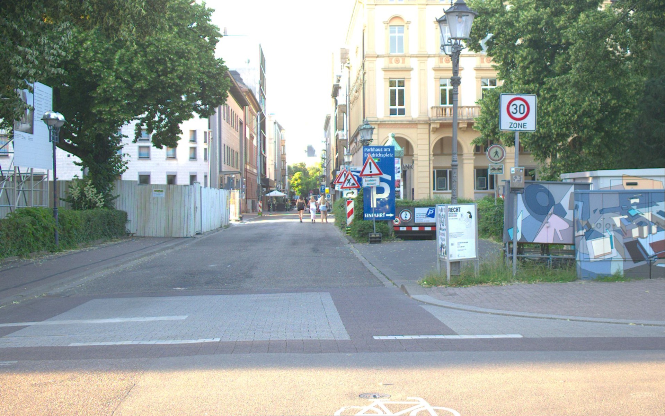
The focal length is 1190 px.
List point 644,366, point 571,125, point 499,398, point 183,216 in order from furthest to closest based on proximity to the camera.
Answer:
point 571,125, point 183,216, point 644,366, point 499,398

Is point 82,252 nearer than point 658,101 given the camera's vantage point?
Yes

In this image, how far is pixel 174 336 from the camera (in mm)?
11947

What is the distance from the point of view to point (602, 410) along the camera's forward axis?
7.57 meters

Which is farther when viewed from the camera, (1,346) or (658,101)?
(658,101)

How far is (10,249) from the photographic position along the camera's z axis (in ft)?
88.1

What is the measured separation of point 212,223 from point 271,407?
145 ft

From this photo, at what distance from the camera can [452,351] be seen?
34.2ft

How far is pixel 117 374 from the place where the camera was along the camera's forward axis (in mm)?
9200

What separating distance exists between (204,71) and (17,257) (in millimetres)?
14461

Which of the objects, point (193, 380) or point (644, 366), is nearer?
point (193, 380)

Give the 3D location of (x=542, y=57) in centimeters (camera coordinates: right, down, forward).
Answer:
(929, -636, 5187)

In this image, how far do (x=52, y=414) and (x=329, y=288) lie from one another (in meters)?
11.1

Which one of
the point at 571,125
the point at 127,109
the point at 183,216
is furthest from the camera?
the point at 571,125

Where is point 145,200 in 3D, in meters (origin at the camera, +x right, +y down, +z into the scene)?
(-7.06, -0.11, 45.53)

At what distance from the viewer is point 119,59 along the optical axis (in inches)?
1601

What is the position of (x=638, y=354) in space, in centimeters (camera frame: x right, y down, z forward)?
(268, 130, 1034)

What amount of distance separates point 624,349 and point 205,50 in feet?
108

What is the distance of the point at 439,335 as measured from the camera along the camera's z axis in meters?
11.8

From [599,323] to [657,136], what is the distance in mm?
46974

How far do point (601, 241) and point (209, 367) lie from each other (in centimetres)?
1045

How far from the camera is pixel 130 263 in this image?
90.8 feet

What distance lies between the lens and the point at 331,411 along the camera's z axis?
7521 millimetres
